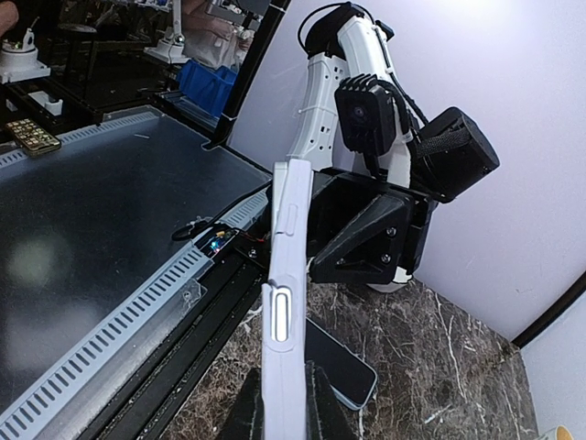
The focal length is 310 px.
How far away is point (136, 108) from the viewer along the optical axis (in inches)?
28.31

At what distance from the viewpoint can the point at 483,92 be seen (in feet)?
1.72

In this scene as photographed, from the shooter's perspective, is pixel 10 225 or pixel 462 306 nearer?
pixel 10 225

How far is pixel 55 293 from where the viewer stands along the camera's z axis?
29.0 centimetres

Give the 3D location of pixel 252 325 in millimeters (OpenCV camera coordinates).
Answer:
(-42, 139, 399)

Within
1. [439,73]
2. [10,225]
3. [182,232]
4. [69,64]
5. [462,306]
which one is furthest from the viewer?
[69,64]

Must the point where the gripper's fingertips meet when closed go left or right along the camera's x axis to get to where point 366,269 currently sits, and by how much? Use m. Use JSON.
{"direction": "right", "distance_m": 0.054}

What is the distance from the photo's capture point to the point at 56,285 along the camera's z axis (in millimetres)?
298

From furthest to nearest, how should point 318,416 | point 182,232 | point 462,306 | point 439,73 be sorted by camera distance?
point 462,306
point 439,73
point 182,232
point 318,416

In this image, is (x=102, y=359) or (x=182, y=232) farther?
(x=182, y=232)

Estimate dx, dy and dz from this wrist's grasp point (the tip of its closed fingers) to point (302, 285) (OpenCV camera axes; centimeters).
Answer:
(0.6, -3.1, 0.6)

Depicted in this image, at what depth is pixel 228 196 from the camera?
0.60 metres

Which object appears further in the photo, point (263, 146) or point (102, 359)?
point (263, 146)

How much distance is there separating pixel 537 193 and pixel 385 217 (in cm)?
63.8

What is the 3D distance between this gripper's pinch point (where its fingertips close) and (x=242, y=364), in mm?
283

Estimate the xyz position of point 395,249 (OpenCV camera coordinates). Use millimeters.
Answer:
(75, 19, 202)

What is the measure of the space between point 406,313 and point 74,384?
55.9 centimetres

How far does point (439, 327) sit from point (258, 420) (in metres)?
0.63

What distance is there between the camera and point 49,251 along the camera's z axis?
0.32 meters

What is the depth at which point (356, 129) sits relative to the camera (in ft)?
0.70

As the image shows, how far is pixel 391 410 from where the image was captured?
37.2 centimetres

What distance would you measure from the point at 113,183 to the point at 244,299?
11.55 inches

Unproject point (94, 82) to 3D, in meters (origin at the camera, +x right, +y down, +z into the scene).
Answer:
(-1.741, -1.264, 2.331)

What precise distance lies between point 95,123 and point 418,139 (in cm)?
64.0

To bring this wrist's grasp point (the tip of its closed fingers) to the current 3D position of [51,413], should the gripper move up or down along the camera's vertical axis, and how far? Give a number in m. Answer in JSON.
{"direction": "down", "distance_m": 0.127}

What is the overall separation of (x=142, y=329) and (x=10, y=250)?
0.21 meters

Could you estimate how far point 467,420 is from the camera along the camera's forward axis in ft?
1.31
